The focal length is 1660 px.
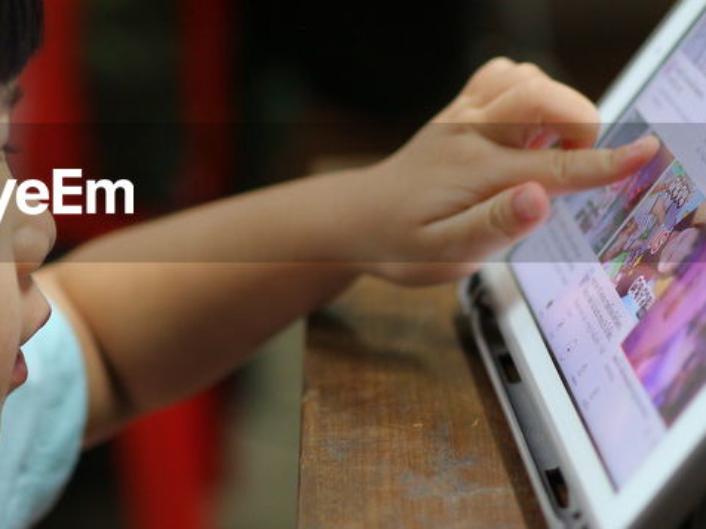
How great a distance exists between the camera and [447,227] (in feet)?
2.35

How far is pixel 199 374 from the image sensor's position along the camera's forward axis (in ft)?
2.60

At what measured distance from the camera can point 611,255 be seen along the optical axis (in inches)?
23.8

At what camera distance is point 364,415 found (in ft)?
2.04

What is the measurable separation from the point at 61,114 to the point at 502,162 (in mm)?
827

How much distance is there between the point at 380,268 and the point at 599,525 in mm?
265

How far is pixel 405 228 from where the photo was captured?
2.38 feet

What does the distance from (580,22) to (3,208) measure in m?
2.08

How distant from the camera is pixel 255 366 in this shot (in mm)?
2047

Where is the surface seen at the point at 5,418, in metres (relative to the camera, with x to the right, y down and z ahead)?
(-0.16, 0.07, 0.74)

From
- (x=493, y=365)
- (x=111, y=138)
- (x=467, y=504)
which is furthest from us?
(x=111, y=138)

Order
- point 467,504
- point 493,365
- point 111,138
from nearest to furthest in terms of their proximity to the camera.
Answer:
1. point 467,504
2. point 493,365
3. point 111,138

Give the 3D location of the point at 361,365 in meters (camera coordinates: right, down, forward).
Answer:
(0.00, 0.04, 0.67)

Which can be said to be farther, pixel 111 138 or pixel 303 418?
pixel 111 138

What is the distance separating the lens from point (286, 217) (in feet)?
2.44

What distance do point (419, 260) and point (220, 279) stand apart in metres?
0.09

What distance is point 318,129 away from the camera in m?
2.43

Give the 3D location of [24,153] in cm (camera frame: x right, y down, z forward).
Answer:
(-26, -9, 130)

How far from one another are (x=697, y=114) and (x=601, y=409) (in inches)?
5.1

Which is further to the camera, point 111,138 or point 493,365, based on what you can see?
point 111,138

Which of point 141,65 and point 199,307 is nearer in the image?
point 199,307

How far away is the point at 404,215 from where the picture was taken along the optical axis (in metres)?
0.72

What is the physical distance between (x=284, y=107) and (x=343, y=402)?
1.33 metres
